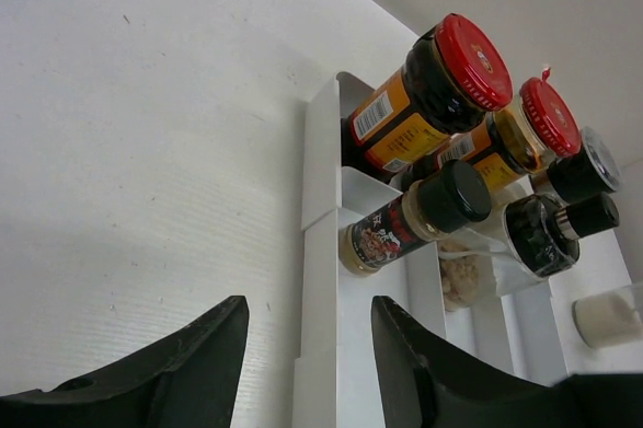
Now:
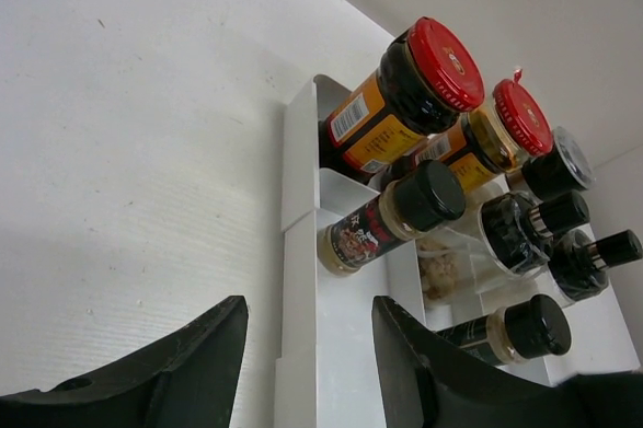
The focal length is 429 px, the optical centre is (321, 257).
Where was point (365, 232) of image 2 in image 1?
[387, 232]
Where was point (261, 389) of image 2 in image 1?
[279, 388]
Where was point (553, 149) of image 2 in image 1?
[581, 150]
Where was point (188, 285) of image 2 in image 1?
[209, 282]
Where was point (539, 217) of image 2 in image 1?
[566, 219]
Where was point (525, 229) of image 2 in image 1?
[551, 231]
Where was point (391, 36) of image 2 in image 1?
[414, 33]
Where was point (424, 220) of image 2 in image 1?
[448, 221]
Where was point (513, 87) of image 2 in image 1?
[541, 85]
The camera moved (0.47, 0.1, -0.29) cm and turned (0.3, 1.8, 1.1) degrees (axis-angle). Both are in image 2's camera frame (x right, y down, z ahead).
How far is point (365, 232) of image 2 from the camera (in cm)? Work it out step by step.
Same point in image 1: (387, 232)
Lens distortion: small
Without the rotation = (387, 232) rotated by (-0.3, -1.8, -1.1) degrees = (373, 233)
Shift in x = 373 - 365 = 8 px, too small to triangulate
Estimated depth ≈ 28.2 cm
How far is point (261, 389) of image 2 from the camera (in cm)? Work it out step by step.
Same point in image 1: (279, 388)
Lens distortion: small
Without the rotation = (279, 388) rotated by (-0.3, -1.8, -1.1) degrees = (268, 392)
Shift in x = 268 - 261 = 7 px, too small to triangulate
Estimated depth ≈ 25.3 cm
